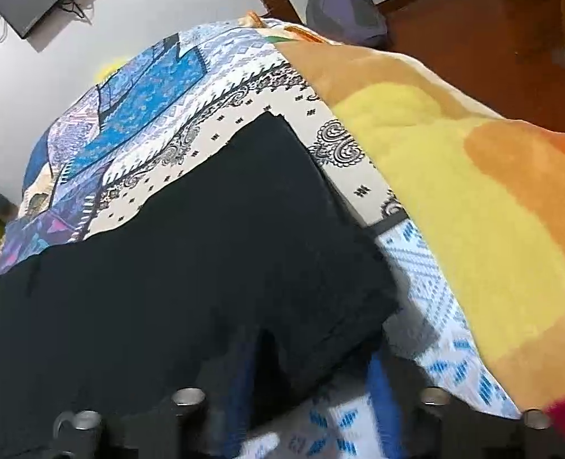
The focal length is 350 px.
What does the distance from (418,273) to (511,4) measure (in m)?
1.78

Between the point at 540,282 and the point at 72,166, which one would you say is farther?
the point at 72,166

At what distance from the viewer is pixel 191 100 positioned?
356 mm

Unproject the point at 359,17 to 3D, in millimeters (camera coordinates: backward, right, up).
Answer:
(-1208, 298, 878)

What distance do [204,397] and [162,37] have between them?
1.64m

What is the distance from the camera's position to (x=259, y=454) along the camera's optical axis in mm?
103

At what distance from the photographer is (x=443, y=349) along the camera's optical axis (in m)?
0.10

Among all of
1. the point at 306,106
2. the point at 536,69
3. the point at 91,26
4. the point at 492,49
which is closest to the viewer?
the point at 306,106

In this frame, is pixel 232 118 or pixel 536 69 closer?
pixel 232 118

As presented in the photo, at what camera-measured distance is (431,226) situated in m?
0.14

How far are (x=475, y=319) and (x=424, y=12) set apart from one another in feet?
5.95

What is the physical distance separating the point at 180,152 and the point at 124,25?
140.0 centimetres

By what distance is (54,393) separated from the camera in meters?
0.14

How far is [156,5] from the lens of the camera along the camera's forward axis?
1218 millimetres

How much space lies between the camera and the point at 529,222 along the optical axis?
0.12 metres

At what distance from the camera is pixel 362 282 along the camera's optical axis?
0.381 feet

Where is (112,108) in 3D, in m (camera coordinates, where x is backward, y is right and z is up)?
(-0.624, -0.352, 0.252)

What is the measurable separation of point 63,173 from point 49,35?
1243 millimetres

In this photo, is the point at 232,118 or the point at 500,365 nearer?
the point at 500,365

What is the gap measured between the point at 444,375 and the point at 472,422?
0.04 meters

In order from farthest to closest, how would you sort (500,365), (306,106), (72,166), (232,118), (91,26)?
(91,26) > (72,166) > (232,118) > (306,106) > (500,365)

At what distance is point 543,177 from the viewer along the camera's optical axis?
0.402ft

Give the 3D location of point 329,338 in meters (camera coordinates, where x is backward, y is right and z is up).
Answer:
(-0.111, 0.015, -0.036)
